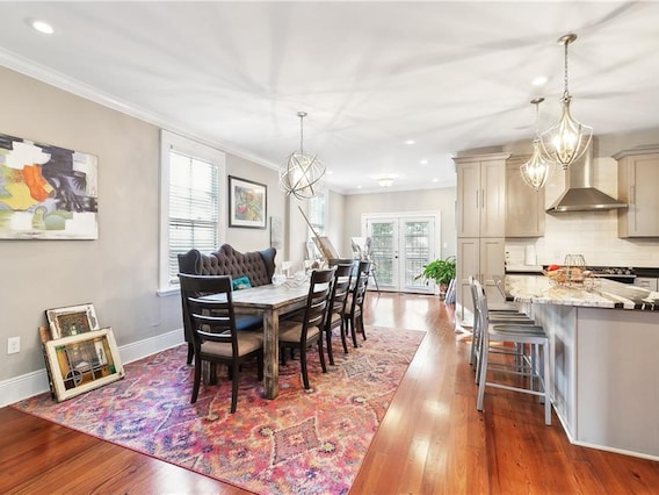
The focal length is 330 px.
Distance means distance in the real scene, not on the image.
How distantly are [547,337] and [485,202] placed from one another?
2.82m

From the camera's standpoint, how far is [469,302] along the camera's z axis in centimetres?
494

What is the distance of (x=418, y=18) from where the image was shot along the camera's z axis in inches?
83.7

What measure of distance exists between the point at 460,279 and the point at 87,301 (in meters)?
4.61

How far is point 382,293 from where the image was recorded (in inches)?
329

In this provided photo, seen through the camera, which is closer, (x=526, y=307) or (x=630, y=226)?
(x=526, y=307)

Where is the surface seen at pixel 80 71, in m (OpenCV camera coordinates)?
(-2.10, -1.48, 2.69)

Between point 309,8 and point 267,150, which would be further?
point 267,150

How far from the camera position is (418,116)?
381 cm

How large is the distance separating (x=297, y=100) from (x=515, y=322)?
2840mm

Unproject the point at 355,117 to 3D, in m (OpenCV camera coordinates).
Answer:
(0.30, -1.50, 3.84)

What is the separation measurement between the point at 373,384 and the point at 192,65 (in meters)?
3.08

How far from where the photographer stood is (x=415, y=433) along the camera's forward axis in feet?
7.10

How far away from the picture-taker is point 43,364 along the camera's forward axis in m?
2.66

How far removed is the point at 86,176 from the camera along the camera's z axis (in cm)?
295

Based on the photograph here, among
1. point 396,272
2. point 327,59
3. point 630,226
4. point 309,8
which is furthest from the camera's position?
point 396,272

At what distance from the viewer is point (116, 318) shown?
3258 mm

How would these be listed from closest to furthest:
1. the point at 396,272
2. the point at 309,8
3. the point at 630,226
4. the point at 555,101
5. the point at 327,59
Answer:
the point at 309,8 < the point at 327,59 < the point at 555,101 < the point at 630,226 < the point at 396,272

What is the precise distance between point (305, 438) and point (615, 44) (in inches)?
136

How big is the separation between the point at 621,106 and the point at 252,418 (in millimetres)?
4660

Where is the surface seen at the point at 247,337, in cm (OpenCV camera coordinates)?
(-67, 73, 265)

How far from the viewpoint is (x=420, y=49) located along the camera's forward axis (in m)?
2.47

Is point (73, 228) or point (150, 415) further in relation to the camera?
point (73, 228)
